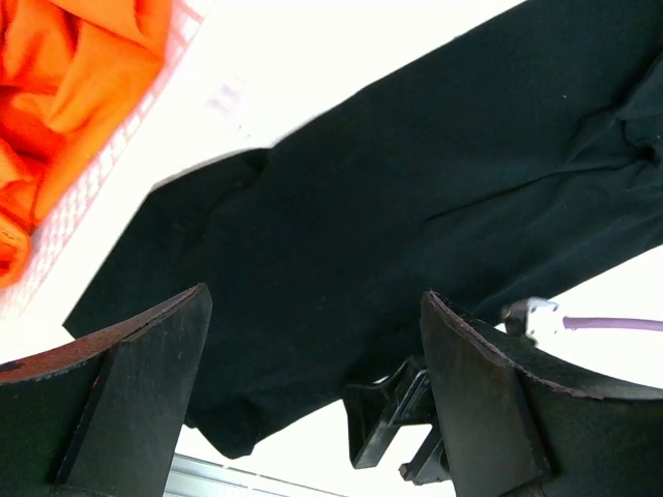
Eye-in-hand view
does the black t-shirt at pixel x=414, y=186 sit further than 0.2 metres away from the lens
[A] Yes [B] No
[A]
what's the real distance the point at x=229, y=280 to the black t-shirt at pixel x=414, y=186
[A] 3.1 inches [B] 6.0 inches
[B]
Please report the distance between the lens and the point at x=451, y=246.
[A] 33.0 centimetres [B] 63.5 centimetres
[A]
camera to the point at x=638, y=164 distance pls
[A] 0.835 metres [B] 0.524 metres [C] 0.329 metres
[C]
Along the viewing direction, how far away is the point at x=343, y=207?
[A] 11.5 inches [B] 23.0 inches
[A]
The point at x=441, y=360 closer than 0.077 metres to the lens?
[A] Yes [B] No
[B]
